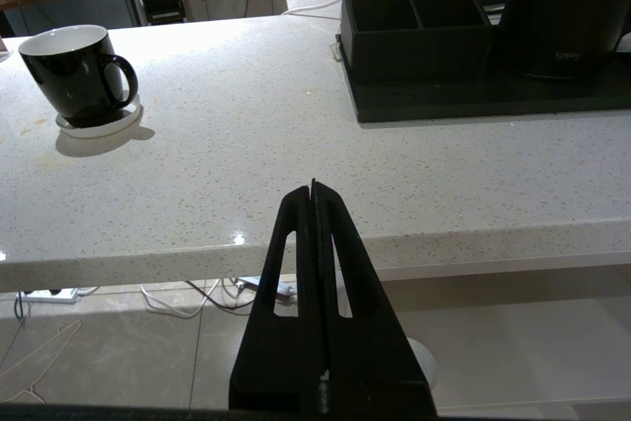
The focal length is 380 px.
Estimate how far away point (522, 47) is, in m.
0.46
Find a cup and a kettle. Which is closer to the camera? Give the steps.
Cup: at (75, 72), depth: about 38.1 cm
Kettle: at (559, 37), depth: about 43.2 cm
Comparison: 38.1 < 43.2
Closer to the camera: cup
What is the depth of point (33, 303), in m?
1.28
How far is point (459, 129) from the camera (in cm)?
38.3
